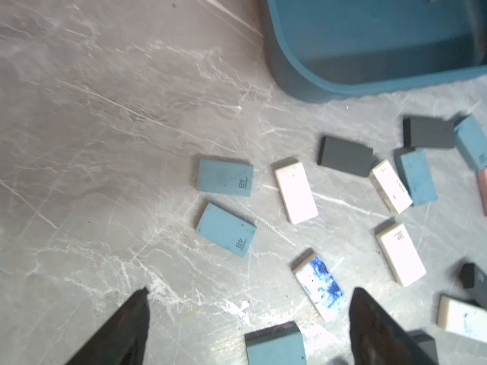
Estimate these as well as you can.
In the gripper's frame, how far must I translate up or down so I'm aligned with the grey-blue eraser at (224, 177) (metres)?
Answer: 0.026 metres down
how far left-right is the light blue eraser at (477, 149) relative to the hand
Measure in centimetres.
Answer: 21.0 centimetres right
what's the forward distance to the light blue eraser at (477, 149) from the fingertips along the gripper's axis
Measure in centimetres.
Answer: 15.9 centimetres
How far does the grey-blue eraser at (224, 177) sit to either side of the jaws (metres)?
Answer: 0.022 metres left
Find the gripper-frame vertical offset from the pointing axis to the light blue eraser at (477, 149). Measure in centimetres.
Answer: 2.1 centimetres down
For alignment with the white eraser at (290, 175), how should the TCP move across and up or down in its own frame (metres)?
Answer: 0.032 metres right / 0.028 metres down
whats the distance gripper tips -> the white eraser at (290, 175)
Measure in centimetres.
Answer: 13.4 centimetres
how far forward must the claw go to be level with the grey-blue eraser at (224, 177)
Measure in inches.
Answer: 4.8 inches
